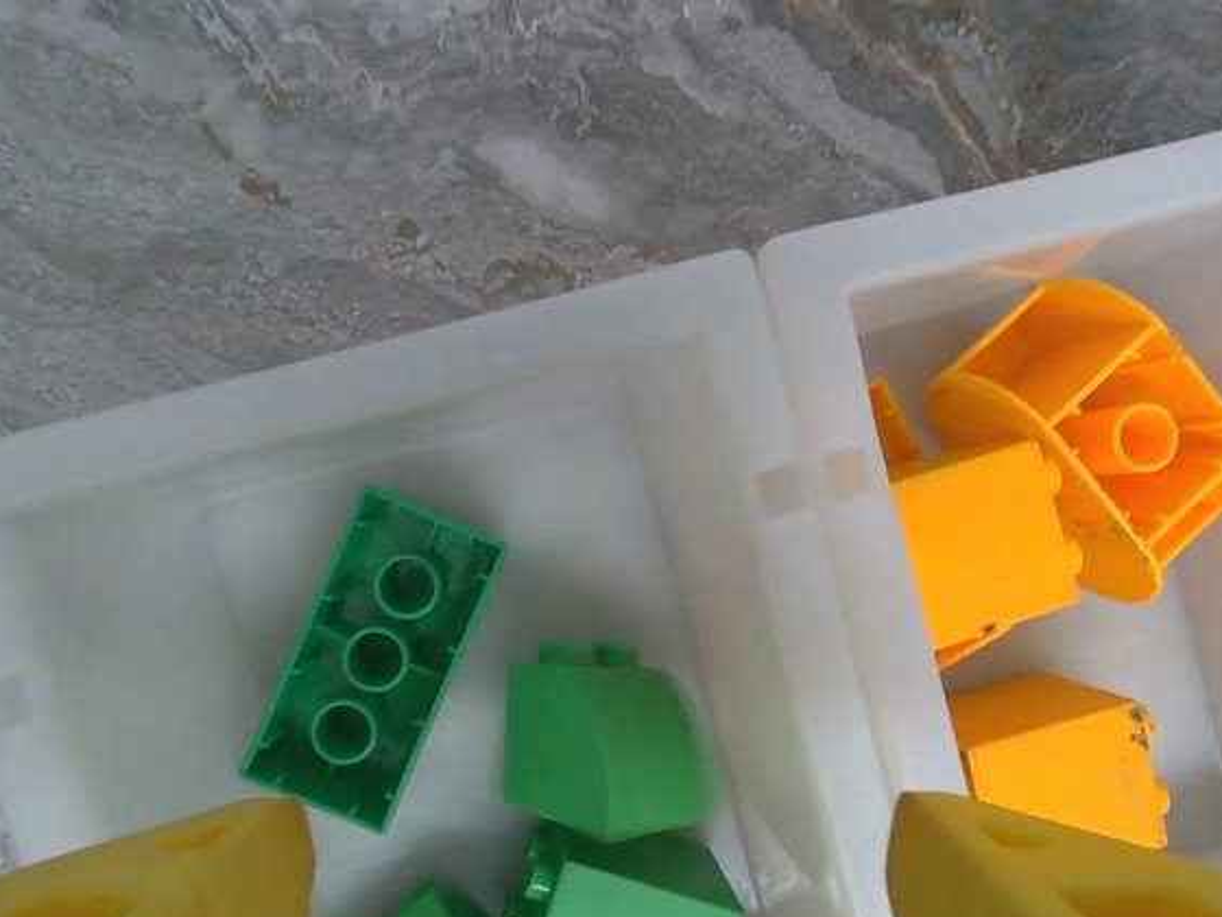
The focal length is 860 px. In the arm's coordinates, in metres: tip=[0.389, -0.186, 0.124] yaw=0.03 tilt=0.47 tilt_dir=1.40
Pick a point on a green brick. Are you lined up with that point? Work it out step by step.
Green brick: at (605, 754)
Spot straight below the gripper: (559, 715)
Gap right in the picture ≈ 0.008 m
Gap up in the picture ≈ -0.005 m
Picture right, in the arm's axes = (cos(yaw), sin(yaw)) = (cos(0.03), sin(0.03)) = (1.000, 0.030)
Picture up, in the arm's axes = (-sin(yaw), cos(yaw)) = (-0.030, 1.000)
Move = gap right * picture right + gap up * picture up = 0.008 * (1.000, 0.030) + (-0.005) * (-0.030, 1.000) = (0.008, -0.005) m
New position = tip + move = (0.389, -0.186) + (0.008, -0.005) = (0.397, -0.191) m
Distance to move = sqrt(0.008^2 + (-0.005)^2) = 0.009 m
Lined up (within 0.02 m)? 0.009 < 0.02, so yes
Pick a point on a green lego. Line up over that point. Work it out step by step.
Green lego: at (411, 577)
Spot straight below the gripper: (559, 715)
Gap right in the picture ≈ -0.029 m
Gap up in the picture ≈ 0.026 m
Picture right, in the arm's axes = (cos(yaw), sin(yaw)) = (cos(0.03), sin(0.03)) = (1.000, 0.030)
Picture up, in the arm's axes = (-sin(yaw), cos(yaw)) = (-0.030, 1.000)
Move = gap right * picture right + gap up * picture up = -0.029 * (1.000, 0.030) + 0.026 * (-0.030, 1.000) = (-0.030, 0.025) m
New position = tip + move = (0.389, -0.186) + (-0.030, 0.025) = (0.359, -0.161) m
Distance to move = sqrt((-0.030)^2 + 0.025^2) = 0.039 m
Lined up before moving (within 0.02 m)? 0.039 >= 0.02, so no
